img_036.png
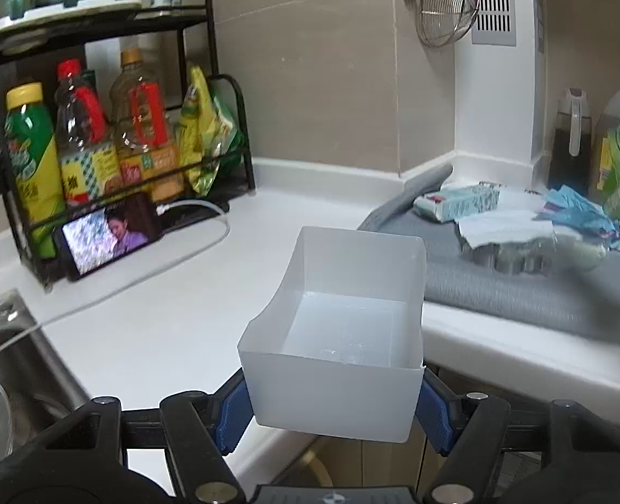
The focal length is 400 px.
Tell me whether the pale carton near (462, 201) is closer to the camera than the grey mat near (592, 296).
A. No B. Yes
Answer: A.
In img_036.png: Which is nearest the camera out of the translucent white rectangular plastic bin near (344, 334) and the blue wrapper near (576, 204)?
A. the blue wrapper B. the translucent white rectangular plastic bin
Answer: B.
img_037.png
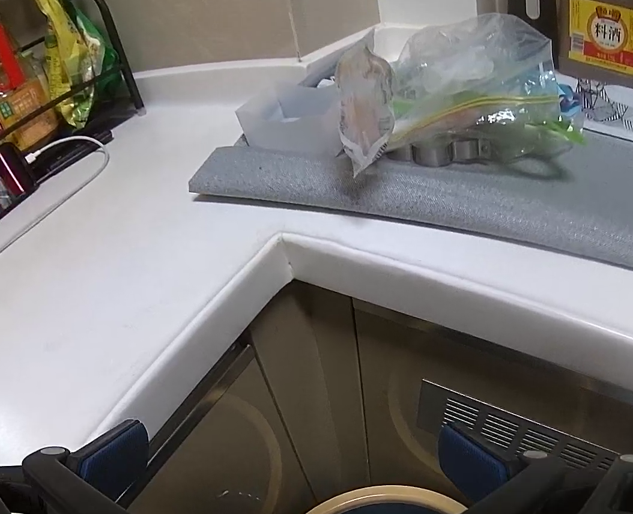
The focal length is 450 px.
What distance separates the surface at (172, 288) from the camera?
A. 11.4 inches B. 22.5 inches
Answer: A.
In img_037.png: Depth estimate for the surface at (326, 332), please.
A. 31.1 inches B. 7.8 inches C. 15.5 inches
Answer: C.
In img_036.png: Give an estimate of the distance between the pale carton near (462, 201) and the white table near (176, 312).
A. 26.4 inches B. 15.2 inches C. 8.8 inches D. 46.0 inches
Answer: B.
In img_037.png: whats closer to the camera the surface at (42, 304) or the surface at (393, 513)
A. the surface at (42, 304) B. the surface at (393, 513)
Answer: A.
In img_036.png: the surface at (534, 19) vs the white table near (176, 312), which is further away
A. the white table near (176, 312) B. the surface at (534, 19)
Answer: B.
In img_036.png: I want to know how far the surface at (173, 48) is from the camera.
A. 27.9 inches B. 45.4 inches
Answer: A.
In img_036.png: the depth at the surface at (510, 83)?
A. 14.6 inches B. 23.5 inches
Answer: B.
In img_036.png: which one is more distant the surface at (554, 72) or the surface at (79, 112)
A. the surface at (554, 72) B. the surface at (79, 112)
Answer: A.
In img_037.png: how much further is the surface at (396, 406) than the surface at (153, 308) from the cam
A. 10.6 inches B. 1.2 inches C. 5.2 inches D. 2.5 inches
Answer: C.
